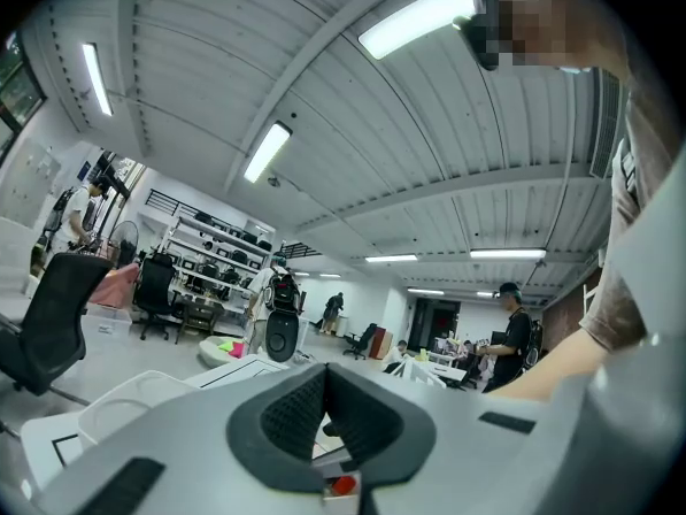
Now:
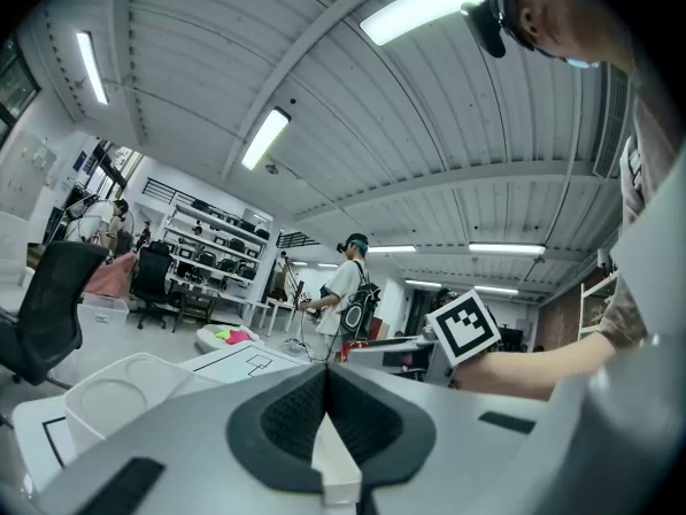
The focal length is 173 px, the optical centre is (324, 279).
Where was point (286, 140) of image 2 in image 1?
[288, 154]
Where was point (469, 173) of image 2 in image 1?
[468, 181]
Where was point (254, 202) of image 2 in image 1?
[256, 214]
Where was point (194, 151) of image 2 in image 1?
[197, 163]
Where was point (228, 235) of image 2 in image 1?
[230, 246]
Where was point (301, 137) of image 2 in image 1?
[302, 150]
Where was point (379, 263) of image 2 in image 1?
[381, 273]
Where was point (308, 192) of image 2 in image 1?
[309, 204]
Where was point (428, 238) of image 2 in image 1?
[429, 246]
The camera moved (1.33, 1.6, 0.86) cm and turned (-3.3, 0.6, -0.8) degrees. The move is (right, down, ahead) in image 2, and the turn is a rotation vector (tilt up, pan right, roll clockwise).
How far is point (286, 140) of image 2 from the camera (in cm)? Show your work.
Match in image 1: (288, 154)
Lens distortion: too large to triangulate
Depth by eye ≈ 190.9 cm
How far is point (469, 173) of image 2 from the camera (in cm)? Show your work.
Match in image 1: (468, 181)
Lens distortion: too large to triangulate
Depth by eye ≈ 140.8 cm
